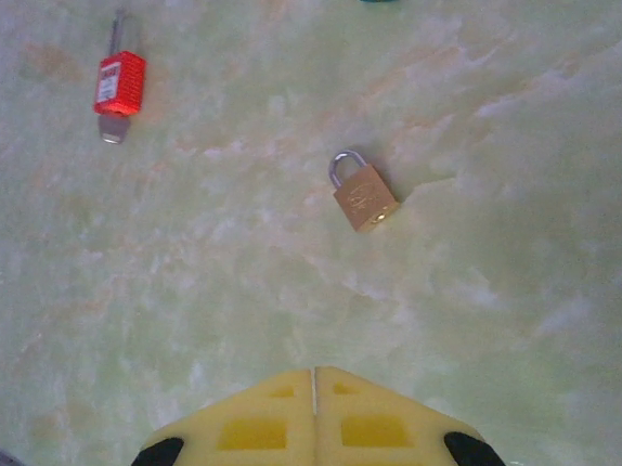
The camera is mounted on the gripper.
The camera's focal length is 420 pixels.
Q: In terms of distance from the camera, does the red padlock seen at (119, 82) exceed the brass padlock seen at (363, 197)?
A: yes
Q: Tell me which of the spot at (117, 217) and the spot at (554, 363) is more distant from the lens.
A: spot at (117, 217)
Q: Ranking the spot at (138, 359) and the spot at (386, 306) by distance from the camera, which comes out farther?
A: spot at (138, 359)
Q: At what distance from the camera does the spot at (100, 383) appear? Give it in cm. Digits only.
A: 33.1
